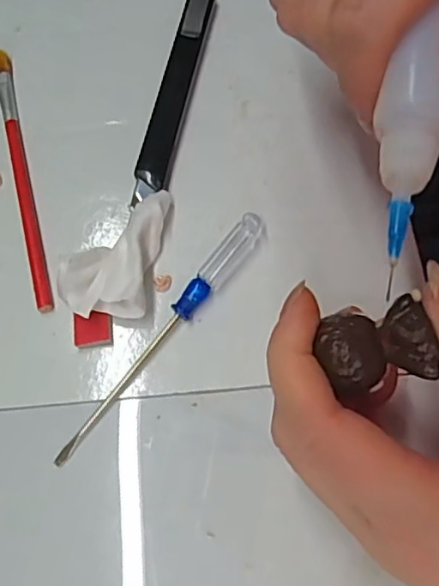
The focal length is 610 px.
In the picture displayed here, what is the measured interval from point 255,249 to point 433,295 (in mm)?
100

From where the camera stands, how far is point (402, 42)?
0.597 ft

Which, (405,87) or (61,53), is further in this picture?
(61,53)

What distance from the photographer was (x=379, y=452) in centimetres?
17.0

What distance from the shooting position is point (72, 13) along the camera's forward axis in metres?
0.32

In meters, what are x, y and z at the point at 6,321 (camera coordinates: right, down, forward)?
(-0.091, 0.012, 0.257)

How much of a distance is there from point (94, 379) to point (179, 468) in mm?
49

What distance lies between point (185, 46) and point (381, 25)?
14.2 centimetres

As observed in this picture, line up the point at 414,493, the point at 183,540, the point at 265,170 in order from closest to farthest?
1. the point at 414,493
2. the point at 183,540
3. the point at 265,170

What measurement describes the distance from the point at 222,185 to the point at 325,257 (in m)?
0.06

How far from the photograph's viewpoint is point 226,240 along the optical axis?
261mm

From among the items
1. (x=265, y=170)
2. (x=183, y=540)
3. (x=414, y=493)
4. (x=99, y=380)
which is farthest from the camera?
(x=265, y=170)

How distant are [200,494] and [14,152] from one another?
17.5 cm

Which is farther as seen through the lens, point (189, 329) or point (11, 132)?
point (11, 132)

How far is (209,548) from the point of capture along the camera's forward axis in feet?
0.74

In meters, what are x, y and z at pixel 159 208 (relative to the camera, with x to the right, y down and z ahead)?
(-0.026, -0.036, 0.257)

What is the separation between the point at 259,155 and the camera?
0.28 m

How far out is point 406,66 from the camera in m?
0.18

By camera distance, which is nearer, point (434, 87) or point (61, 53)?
point (434, 87)

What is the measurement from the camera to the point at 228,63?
301 mm

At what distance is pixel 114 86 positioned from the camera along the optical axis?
296 mm

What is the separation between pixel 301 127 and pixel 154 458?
0.531 feet

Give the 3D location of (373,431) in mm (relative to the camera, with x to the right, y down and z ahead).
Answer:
(42, 38, 174)
